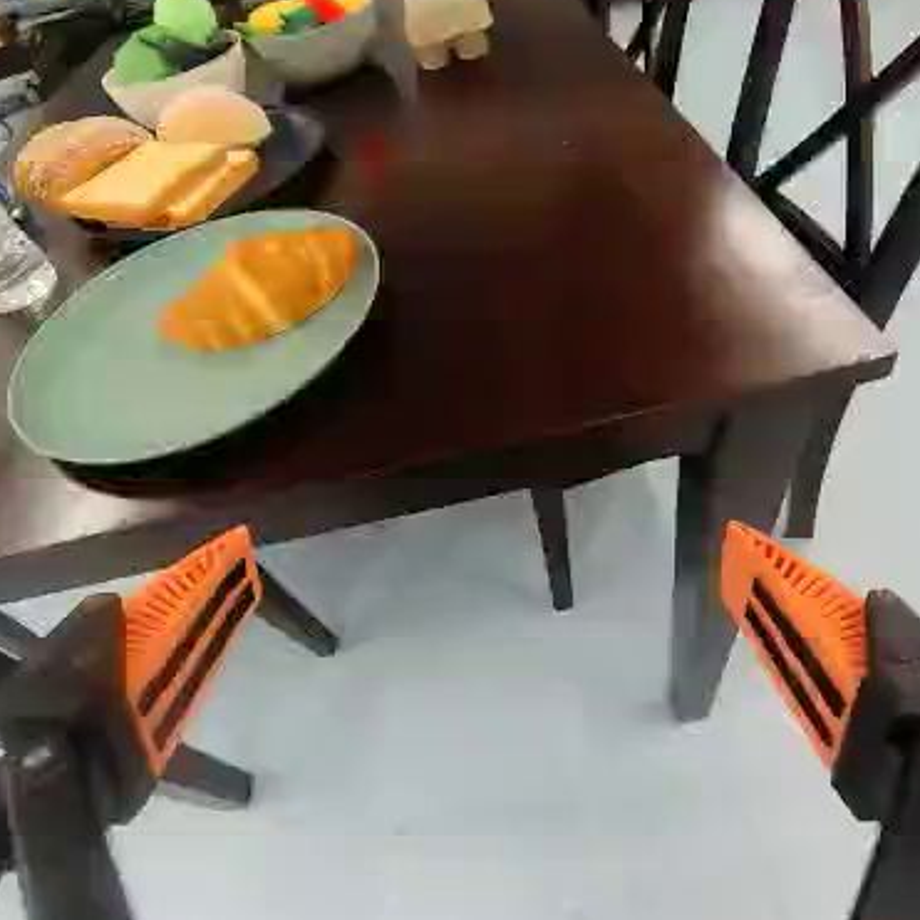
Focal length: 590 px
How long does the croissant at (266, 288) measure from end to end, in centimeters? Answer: approx. 13.5 cm
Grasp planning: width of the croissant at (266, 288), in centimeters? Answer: approx. 5.9 cm
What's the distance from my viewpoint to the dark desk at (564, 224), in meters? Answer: approx. 0.416 m
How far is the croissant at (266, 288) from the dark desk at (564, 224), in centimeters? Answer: approx. 20.4 cm
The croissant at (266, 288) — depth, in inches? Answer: approx. 14.4 in
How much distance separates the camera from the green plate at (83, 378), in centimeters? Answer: approx. 38.0 cm
